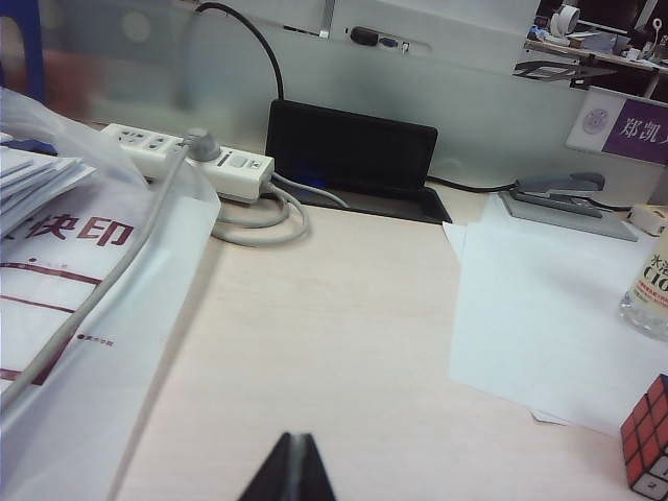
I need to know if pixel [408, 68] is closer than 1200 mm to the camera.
yes
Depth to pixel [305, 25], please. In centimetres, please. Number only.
77.9
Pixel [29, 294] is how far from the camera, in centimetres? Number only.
31.0
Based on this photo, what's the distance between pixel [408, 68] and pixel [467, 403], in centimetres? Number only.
45.5
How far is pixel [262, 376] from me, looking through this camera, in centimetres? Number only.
33.1
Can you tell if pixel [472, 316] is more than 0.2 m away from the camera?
yes
